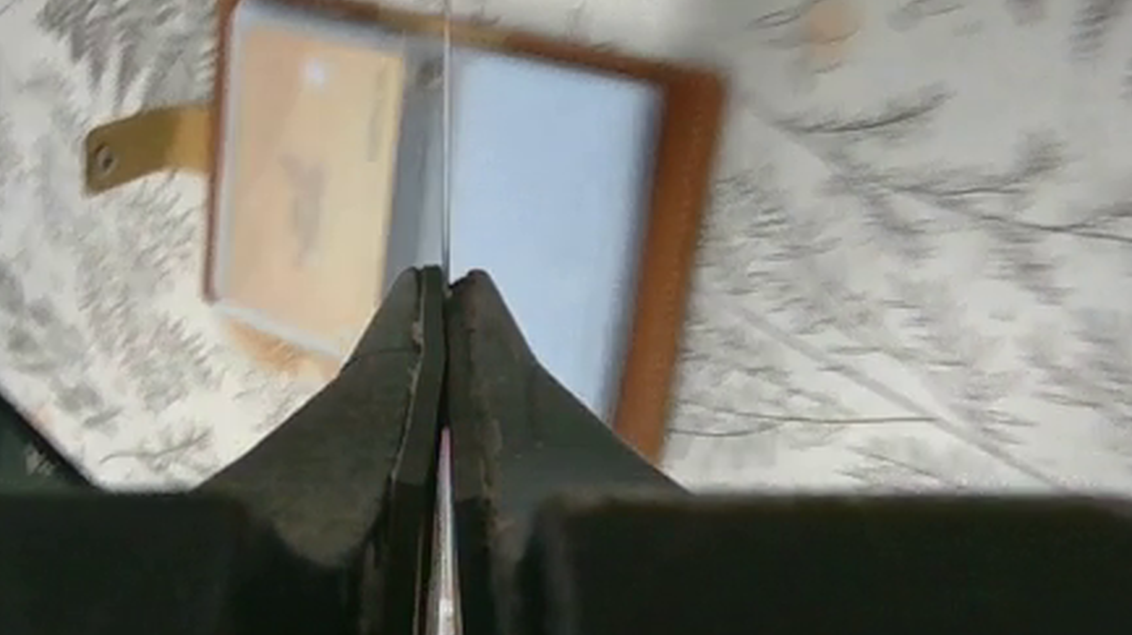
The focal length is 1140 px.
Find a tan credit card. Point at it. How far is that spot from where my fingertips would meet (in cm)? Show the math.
Where the fingertips would meet: at (449, 293), depth ≈ 14.9 cm
Tan credit card: at (317, 87), depth ≈ 30.9 cm
Forward = object depth − fingertip depth = 30.9 − 14.9 = 16.0 cm
Right of the fingertips ≈ -3.7 cm
Down from the fingertips ≈ -3.6 cm
Total distance = √(forward² + right² + down²) = √(16.0² + (-3.7)² + (-3.6)²) = 16.8 cm
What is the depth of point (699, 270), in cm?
27.1
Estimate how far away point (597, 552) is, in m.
0.032
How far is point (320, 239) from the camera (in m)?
0.317
